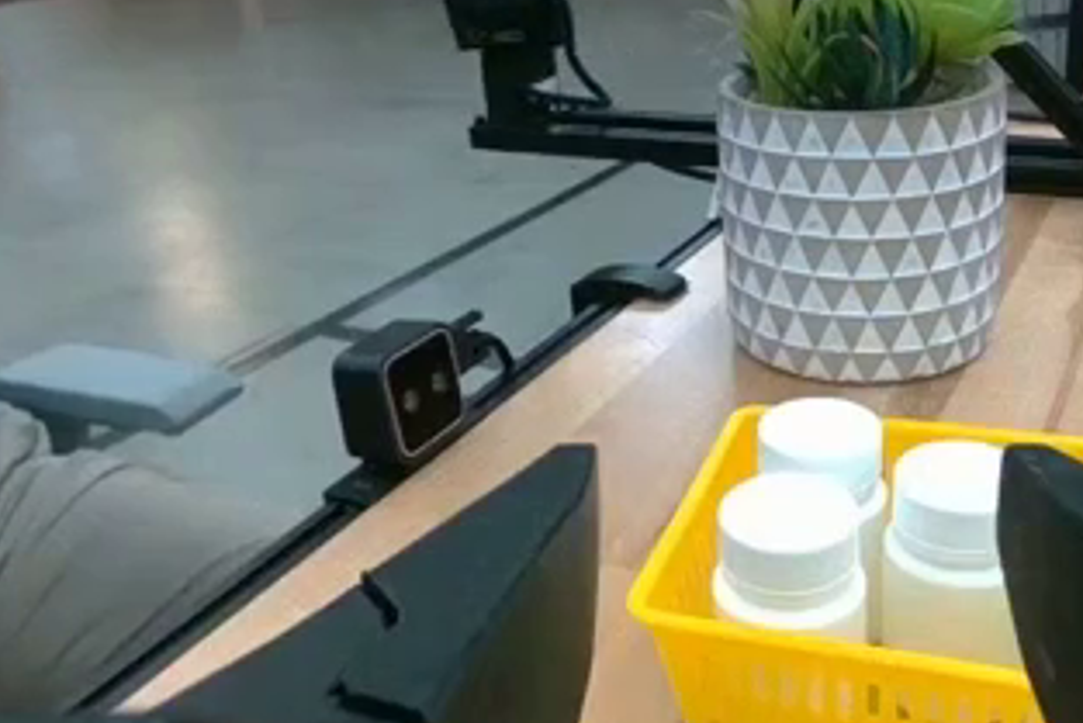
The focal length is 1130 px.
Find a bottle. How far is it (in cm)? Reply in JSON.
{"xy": [787, 579], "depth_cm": 27.8}
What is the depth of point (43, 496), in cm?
59.6
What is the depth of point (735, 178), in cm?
50.7
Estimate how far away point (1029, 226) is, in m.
0.68
